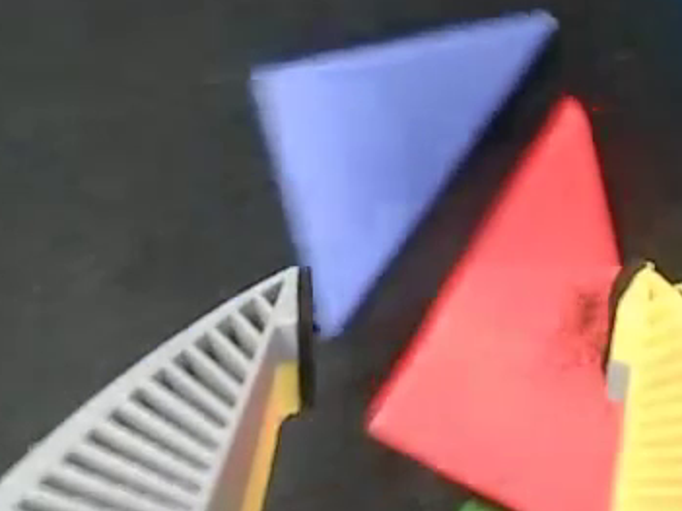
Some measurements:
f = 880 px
Compare the depth of point column 179, row 2 and point column 675, row 432; which is closer to the camera?
=> Point column 675, row 432 is closer.
Which is farther out, point column 45, row 364 or point column 171, row 374?
=> point column 45, row 364
Distance from point column 179, row 2 to point column 171, row 374?
=> 6.4 cm or so.
